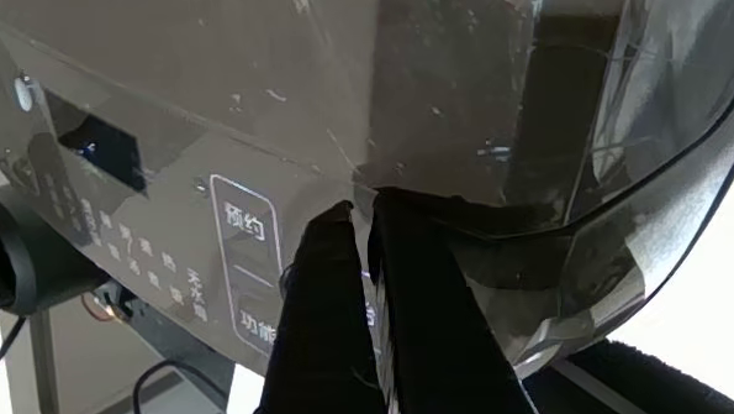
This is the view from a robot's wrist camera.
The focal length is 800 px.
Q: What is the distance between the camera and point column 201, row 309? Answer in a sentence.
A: The range from the camera to point column 201, row 309 is 214 mm.
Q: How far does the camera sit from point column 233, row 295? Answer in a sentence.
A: The distance between the lens and point column 233, row 295 is 199 mm.
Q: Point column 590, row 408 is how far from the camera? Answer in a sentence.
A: Point column 590, row 408 appears at a camera distance of 419 mm.
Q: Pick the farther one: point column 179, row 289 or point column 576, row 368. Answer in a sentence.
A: Between point column 179, row 289 and point column 576, row 368, the object deeper in the scene is point column 576, row 368.
